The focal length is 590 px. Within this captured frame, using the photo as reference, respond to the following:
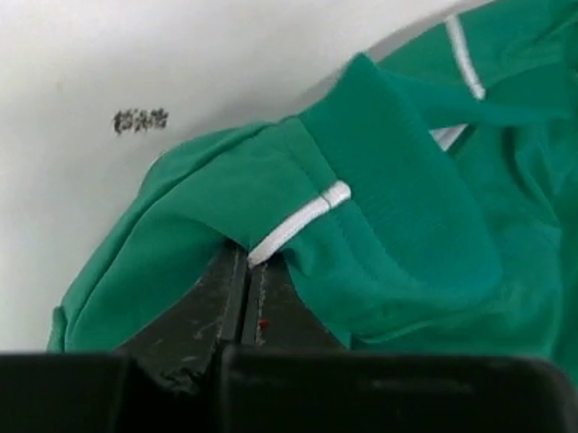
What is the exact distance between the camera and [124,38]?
29.5 centimetres

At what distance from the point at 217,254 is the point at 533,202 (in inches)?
8.47

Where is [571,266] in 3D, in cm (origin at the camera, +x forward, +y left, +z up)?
(32.9, -15.6, -2.8)

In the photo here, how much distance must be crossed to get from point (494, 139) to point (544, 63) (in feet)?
0.138

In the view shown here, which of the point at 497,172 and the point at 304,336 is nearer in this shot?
the point at 304,336

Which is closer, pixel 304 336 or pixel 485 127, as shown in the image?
pixel 304 336

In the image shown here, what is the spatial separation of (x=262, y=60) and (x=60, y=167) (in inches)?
4.88

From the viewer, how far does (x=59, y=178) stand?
28.4cm

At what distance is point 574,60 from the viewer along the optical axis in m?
0.295

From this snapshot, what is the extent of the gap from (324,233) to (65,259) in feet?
0.597

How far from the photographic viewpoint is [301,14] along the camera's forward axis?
0.340 metres

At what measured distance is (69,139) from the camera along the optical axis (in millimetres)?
286

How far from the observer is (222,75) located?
31.9 cm

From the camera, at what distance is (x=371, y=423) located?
32 mm

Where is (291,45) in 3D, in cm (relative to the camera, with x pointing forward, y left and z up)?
(33.7, -0.1, 9.9)

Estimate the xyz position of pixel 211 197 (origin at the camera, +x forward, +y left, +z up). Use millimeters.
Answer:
(138, 18, 4)

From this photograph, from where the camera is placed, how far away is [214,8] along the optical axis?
316mm

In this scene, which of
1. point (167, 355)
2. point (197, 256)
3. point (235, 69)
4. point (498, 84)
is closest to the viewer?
point (167, 355)

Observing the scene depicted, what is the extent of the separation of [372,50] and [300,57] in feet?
0.167

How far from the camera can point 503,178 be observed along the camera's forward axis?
29.5 cm

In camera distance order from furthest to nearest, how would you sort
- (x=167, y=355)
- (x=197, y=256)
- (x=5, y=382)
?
(x=197, y=256), (x=167, y=355), (x=5, y=382)

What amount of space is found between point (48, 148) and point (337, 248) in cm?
18.6

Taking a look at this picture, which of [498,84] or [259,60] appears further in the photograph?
[259,60]
